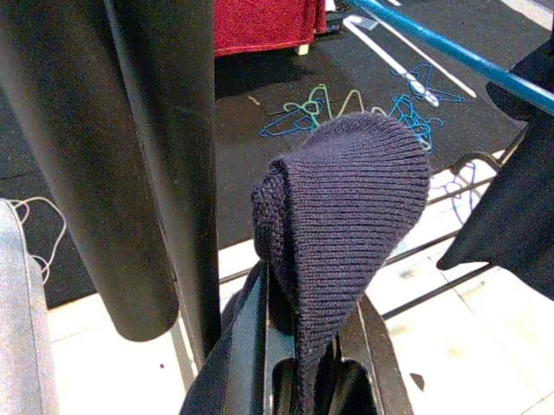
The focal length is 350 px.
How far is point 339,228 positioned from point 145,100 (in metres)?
0.044

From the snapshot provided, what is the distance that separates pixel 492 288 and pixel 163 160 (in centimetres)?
114.5

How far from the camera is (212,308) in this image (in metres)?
0.114

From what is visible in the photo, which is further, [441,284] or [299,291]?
[441,284]

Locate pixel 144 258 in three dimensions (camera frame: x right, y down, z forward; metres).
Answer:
(-0.037, 0.015, 0.099)

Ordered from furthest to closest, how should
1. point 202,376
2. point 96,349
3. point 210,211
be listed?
1. point 96,349
2. point 210,211
3. point 202,376

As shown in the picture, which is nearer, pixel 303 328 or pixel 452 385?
pixel 303 328

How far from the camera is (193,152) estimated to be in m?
0.073

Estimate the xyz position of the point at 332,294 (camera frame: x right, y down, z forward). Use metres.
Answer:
(0.010, 0.017, 0.066)

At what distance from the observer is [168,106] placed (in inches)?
2.65

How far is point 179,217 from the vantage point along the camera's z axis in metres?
0.083

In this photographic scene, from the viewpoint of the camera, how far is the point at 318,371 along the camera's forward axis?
0.222ft

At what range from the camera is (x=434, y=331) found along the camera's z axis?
35.33 inches

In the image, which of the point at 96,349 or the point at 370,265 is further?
the point at 96,349

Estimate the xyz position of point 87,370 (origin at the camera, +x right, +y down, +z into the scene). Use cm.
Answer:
(-42.0, 36.5, 77.0)

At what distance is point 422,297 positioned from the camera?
886 millimetres

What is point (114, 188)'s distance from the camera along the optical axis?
0.079 m

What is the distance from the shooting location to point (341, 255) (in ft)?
0.219

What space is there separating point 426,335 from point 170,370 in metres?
0.629

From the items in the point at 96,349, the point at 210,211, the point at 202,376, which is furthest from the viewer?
the point at 96,349

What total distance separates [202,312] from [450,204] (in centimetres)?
122.9

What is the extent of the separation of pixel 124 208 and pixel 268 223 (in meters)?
0.036
